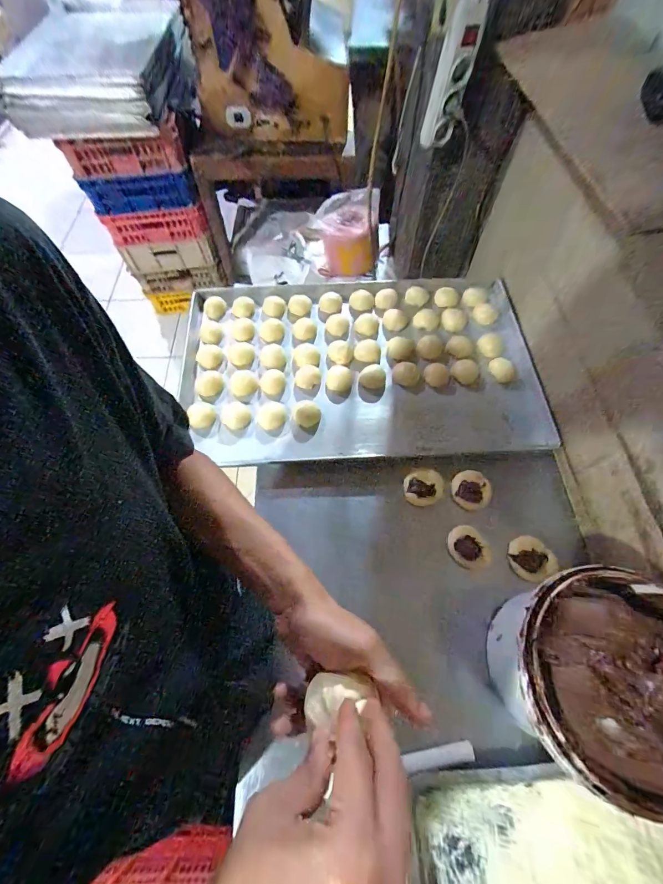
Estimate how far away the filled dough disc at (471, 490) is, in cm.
63.3
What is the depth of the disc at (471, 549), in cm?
58.4
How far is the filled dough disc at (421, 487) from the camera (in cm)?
64.0
